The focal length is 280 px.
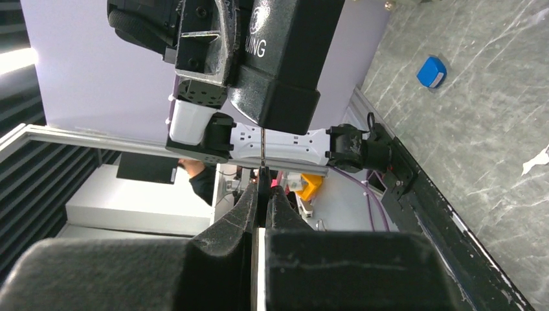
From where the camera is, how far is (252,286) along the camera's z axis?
6.6 centimetres

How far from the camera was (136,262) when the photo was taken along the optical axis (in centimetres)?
3.1

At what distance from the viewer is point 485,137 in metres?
0.388

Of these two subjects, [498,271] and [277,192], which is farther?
[498,271]

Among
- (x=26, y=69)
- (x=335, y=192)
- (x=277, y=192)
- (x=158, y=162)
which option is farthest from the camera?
(x=26, y=69)

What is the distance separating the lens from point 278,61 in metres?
0.092

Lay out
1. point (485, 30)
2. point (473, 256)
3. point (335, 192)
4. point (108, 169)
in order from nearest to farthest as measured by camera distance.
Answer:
point (473, 256) → point (485, 30) → point (335, 192) → point (108, 169)

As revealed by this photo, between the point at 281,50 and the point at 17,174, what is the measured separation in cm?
338.7

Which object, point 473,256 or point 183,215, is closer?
point 473,256

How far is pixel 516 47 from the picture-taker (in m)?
0.361

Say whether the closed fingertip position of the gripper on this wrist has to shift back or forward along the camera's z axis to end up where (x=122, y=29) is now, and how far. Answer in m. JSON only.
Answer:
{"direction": "forward", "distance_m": 0.089}

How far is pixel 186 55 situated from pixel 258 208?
112 millimetres

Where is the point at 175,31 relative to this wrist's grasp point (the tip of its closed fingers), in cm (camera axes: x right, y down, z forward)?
(-8.5, -12.6, 9.5)

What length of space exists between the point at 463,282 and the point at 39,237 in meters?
3.772

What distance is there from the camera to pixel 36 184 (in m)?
2.731

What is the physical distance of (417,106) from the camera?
543 millimetres

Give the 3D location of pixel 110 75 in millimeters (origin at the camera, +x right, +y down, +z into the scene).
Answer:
(-453, -210, 745)

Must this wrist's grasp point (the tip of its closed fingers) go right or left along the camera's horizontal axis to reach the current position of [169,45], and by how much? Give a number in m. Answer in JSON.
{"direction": "left", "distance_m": 0.094}

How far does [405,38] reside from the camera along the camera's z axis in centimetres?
61.5

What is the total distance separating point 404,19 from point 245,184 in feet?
2.484

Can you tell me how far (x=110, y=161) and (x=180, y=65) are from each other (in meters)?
4.459

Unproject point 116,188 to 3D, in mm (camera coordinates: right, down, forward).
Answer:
(-2043, 433, 3487)

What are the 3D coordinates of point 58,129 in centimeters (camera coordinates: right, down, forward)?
(-64.7, -7.1, 81.3)

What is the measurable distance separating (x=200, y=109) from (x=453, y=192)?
1.313 feet

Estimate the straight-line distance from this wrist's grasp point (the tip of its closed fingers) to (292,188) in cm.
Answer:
87.0

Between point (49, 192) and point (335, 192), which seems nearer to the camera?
point (335, 192)

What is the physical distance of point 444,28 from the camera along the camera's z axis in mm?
497
